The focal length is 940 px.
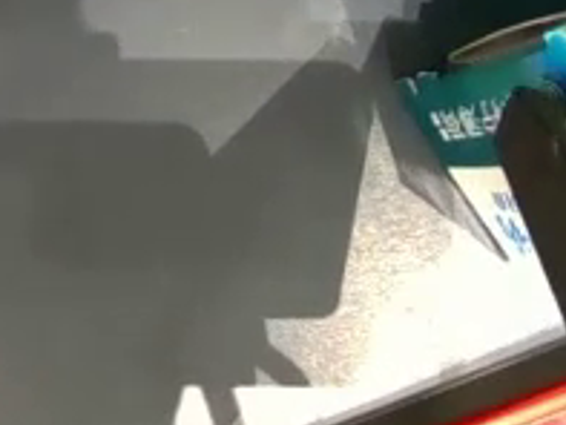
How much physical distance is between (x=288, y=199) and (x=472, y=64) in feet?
0.121

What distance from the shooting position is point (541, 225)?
125mm

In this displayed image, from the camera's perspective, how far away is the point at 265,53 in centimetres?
16.4

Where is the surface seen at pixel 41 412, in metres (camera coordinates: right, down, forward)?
(-0.042, 0.035, 0.161)

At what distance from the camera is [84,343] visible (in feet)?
0.531

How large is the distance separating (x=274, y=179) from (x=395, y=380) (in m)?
0.041

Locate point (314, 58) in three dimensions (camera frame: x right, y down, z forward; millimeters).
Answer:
(5, -27, 167)

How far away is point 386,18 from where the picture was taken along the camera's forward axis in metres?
0.170

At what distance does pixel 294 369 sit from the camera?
171 millimetres

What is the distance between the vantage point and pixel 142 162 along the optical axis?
161mm

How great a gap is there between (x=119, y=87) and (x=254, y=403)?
2.37 inches

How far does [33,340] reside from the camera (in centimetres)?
16.0

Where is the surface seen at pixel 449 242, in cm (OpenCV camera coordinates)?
(2.8, 0.5, 17.6)

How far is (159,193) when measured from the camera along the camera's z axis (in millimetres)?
163

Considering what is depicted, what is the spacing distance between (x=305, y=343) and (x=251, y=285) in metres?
0.014

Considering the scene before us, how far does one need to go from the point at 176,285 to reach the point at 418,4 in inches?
2.54

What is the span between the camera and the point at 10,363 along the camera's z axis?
0.522 feet
